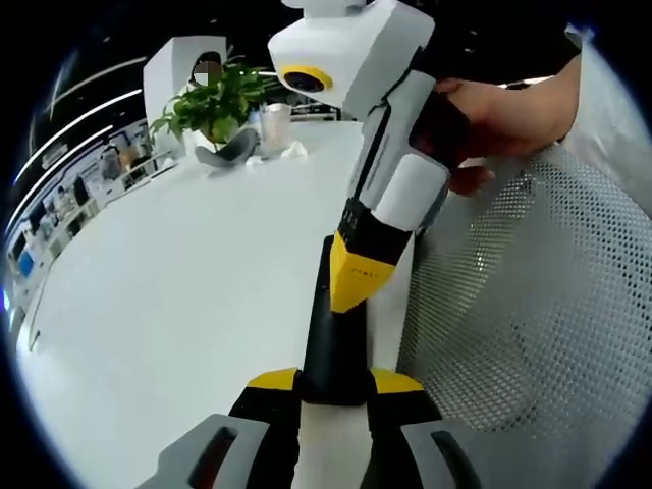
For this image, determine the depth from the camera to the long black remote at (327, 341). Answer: 11.6 cm.
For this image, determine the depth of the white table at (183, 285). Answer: 18.0 cm.
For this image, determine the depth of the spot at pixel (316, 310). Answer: 13.2 cm.
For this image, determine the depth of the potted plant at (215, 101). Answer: 37.4 cm.
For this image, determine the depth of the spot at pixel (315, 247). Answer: 21.9 cm.
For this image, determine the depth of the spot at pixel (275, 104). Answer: 41.4 cm.
